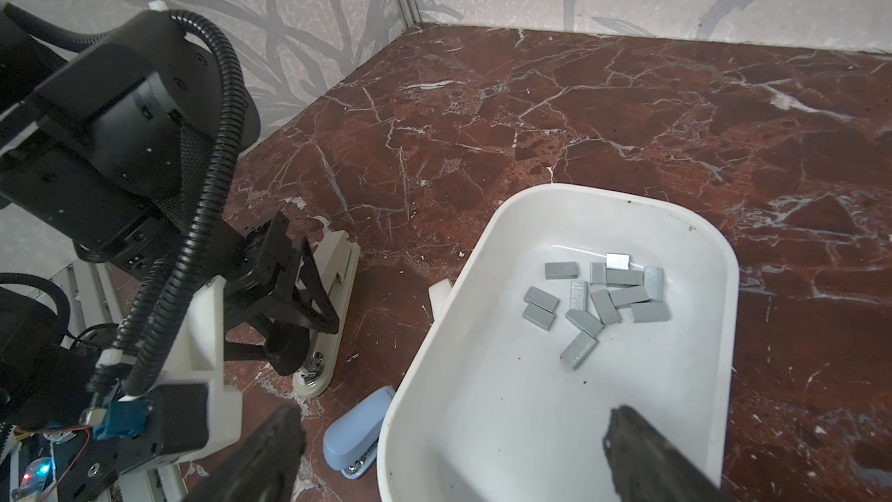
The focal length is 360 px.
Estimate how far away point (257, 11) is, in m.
0.64
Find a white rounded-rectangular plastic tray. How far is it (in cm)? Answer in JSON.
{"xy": [489, 449], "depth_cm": 25.1}
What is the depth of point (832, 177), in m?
0.31
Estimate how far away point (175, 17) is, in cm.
18.1
